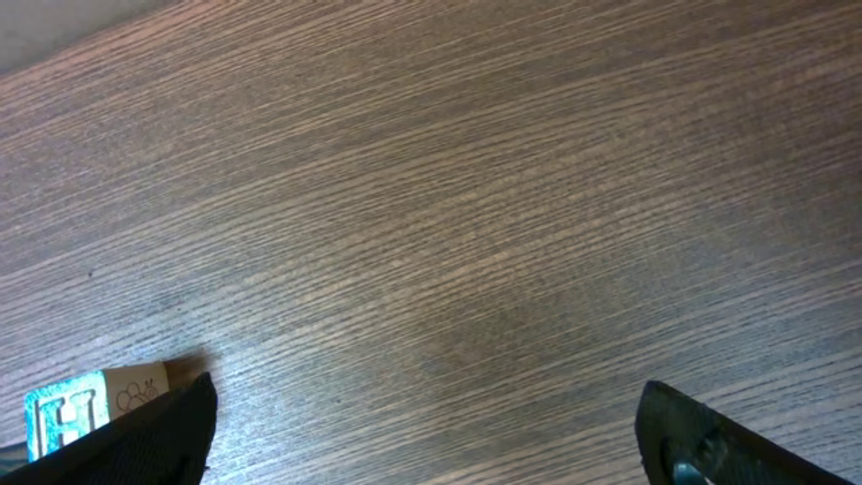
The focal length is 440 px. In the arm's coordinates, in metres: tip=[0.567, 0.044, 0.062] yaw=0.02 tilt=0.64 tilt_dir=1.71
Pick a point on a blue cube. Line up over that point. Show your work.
Blue cube: pixel (81, 406)
Where the gripper would land: (443, 371)
Error right in the image ~ -0.119 m
Error up in the image ~ -0.011 m
Image right, in the arm's axes = (cos(yaw), sin(yaw)) = (cos(0.02), sin(0.02)) = (1.000, 0.020)
Image up, in the arm's axes = (-sin(yaw), cos(yaw)) = (-0.020, 1.000)
Move = error right * image right + error up * image up = -0.119 * (1.000, 0.020) + (-0.011) * (-0.020, 1.000) = (-0.119, -0.013) m
Goal = tip + move = (0.567, 0.044) + (-0.119, -0.013) = (0.448, 0.031) m
Length of the move = sqrt((-0.119)**2 + (-0.013)**2) = 0.120 m
Lined up already (within 0.02 m)? 0.120 >= 0.02, so no
